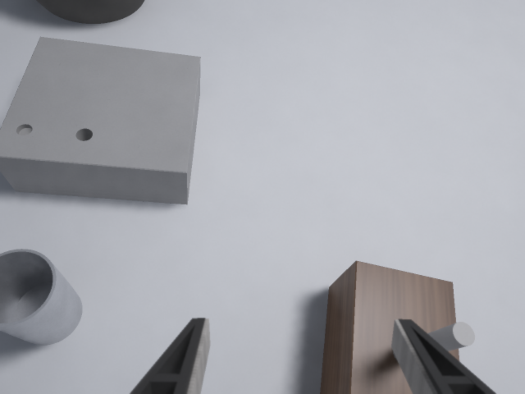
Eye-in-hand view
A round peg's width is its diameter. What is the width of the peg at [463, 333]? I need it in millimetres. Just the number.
8
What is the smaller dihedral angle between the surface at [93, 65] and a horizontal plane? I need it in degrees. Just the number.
0
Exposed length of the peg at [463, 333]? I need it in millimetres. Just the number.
49
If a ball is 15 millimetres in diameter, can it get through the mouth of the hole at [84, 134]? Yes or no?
No
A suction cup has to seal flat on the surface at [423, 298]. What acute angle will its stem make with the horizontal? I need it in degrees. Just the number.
90
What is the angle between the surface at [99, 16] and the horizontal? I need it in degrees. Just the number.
66
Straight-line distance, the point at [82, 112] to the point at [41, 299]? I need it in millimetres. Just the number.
109
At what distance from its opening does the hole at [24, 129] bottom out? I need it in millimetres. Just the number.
3
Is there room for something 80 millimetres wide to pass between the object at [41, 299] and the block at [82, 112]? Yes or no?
No
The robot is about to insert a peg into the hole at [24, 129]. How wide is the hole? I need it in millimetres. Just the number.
8
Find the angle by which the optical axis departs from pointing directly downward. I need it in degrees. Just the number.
31
